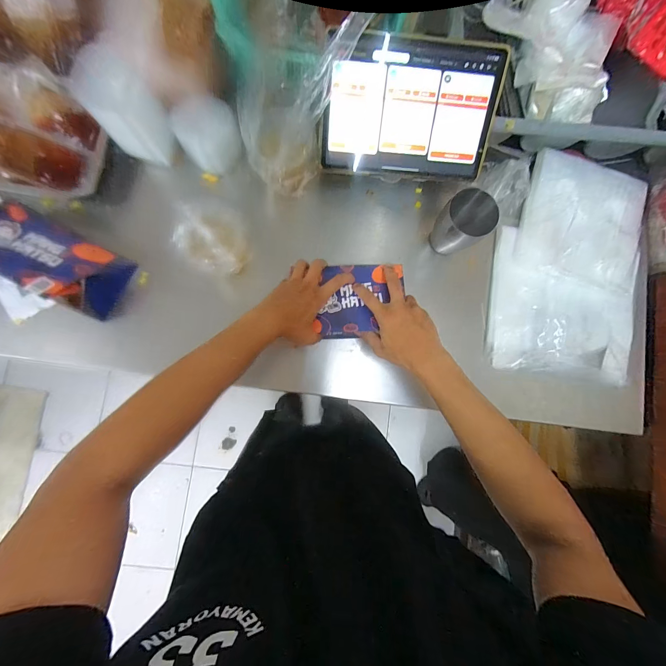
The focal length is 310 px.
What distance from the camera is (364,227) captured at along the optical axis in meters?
0.617

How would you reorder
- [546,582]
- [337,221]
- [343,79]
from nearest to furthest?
[546,582], [343,79], [337,221]

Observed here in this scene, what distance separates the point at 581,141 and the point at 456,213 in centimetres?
29.5

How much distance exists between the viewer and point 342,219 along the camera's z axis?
23.91 inches

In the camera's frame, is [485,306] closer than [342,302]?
No

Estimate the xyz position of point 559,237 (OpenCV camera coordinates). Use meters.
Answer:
(0.393, -0.167, 0.530)

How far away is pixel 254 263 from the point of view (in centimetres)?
59.2

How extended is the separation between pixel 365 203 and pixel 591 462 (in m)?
1.031

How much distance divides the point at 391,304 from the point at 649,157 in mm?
623

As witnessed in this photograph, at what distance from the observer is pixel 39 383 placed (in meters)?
1.306

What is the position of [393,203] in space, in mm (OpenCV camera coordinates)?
(116, -246, 583)

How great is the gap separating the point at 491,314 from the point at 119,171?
68.2 cm

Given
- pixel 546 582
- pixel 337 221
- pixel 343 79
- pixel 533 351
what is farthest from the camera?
pixel 337 221

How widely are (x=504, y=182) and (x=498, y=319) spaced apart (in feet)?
0.759

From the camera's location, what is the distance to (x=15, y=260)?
403 mm

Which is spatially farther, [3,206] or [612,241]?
[612,241]

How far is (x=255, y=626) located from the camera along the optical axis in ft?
0.636

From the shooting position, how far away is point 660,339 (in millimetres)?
640

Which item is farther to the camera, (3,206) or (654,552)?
(654,552)

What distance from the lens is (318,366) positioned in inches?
26.54

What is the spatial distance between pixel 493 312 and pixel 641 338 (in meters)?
0.277

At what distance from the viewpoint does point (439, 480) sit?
1205 mm

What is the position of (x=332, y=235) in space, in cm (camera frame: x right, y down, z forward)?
(-0.2, -19.9, 62.1)
